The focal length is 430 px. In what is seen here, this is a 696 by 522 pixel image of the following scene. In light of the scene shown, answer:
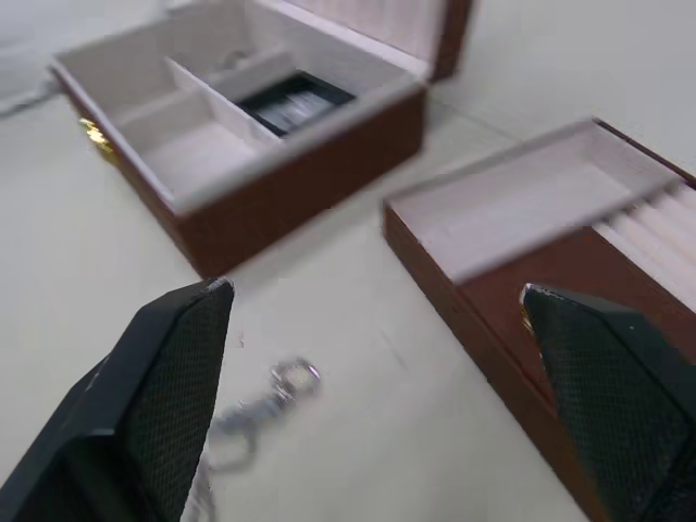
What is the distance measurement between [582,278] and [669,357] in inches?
5.36

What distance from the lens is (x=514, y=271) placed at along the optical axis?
19.3 centimetres

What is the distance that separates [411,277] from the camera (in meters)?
0.232

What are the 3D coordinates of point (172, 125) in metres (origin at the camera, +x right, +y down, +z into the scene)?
(-0.130, -0.100, 0.319)

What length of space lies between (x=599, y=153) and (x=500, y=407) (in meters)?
0.172

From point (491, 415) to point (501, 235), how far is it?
0.331 feet

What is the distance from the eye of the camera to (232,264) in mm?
238

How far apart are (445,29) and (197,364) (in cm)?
23.6

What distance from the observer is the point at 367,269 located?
0.239 metres

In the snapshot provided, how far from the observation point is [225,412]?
193mm

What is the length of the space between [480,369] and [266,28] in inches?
12.78

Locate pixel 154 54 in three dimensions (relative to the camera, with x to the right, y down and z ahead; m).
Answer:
(-0.158, -0.169, 0.351)

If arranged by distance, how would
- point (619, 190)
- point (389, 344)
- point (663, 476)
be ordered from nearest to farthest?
point (663, 476)
point (389, 344)
point (619, 190)

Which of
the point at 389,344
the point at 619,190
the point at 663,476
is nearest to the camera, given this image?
the point at 663,476

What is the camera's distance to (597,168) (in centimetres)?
26.1

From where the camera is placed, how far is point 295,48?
1.129 feet

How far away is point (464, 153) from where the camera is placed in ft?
0.962

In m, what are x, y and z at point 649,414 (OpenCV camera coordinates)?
(0.046, 0.024, 0.064)

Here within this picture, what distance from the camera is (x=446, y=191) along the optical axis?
9.33 inches

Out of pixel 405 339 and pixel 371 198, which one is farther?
pixel 371 198

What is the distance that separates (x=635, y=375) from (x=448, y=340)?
142mm

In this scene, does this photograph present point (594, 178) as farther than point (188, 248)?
Yes

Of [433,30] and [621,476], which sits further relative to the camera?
[433,30]
